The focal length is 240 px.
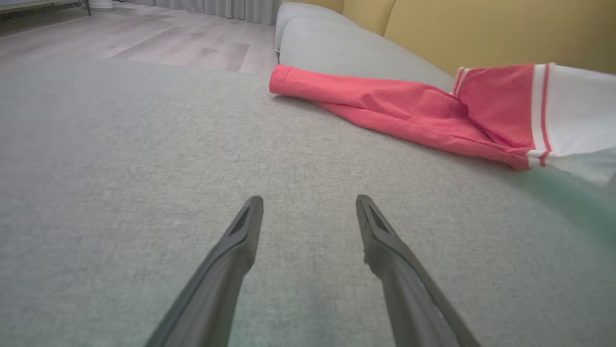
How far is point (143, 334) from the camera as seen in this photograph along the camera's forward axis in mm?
100

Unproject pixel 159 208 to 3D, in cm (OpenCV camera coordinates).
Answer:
(-9.2, 1.5, 14.4)

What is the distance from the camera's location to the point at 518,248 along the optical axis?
0.170 m

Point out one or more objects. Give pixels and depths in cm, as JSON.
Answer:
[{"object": "garment", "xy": [400, 106], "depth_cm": 27.8}]

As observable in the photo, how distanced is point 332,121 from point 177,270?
20.0 centimetres

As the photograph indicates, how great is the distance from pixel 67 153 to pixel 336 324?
215 mm

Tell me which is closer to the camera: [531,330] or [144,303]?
[144,303]

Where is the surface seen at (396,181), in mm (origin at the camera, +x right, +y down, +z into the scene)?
(74, -2, 197)

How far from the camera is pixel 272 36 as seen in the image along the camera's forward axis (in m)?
2.444

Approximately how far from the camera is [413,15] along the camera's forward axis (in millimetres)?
1143

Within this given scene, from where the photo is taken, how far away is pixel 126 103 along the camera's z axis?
0.225m

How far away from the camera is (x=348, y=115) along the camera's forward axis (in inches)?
10.16

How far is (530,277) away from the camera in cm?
15.5

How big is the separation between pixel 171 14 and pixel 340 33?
254.3 centimetres

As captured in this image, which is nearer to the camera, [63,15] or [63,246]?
[63,246]

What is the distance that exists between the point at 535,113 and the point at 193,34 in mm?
2422

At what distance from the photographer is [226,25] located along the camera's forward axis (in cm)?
246.0

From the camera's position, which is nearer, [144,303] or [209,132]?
[144,303]
